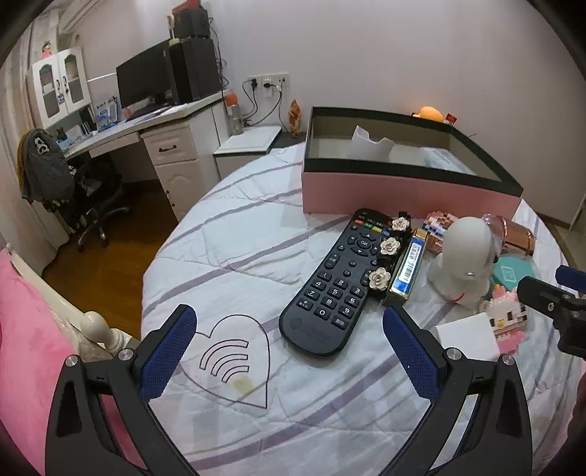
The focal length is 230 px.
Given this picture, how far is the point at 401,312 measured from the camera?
93 mm

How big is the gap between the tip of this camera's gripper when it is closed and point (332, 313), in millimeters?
31

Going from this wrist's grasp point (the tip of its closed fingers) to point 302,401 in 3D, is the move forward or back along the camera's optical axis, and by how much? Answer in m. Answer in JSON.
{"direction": "back", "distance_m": 0.025}

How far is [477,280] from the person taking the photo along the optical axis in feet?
0.393

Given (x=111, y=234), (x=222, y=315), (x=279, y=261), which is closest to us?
(x=222, y=315)

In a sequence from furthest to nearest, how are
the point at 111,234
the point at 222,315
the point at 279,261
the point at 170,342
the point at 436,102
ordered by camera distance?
the point at 111,234
the point at 436,102
the point at 279,261
the point at 222,315
the point at 170,342

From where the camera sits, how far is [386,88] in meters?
0.995

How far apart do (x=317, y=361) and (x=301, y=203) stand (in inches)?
6.35

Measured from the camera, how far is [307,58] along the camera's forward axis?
0.964 metres

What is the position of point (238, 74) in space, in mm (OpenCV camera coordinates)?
(-299, -1018, 1074)

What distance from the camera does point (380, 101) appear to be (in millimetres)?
1065

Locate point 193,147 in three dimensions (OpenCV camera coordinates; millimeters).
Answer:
(-434, -437, 920)

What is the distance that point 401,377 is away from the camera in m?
0.108

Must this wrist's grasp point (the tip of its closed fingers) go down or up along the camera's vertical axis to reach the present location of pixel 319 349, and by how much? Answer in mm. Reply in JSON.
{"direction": "down", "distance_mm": 28}

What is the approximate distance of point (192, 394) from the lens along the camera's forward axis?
0.355 ft

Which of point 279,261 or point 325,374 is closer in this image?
point 325,374

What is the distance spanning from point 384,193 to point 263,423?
0.211 metres

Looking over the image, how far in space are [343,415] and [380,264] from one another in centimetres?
11.0

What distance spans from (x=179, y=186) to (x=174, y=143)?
0.256m

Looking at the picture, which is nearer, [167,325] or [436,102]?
[167,325]

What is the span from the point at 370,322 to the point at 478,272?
3.33 inches

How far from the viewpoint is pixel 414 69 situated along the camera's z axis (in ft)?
2.824

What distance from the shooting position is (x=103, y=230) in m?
1.295

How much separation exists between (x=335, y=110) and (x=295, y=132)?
0.960m

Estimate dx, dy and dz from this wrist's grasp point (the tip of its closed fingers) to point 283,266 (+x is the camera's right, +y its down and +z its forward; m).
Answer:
(-0.003, -0.015, 0.048)

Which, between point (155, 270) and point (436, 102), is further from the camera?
point (436, 102)

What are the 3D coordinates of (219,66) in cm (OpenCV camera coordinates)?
(-41.8, -107.5, 103.6)
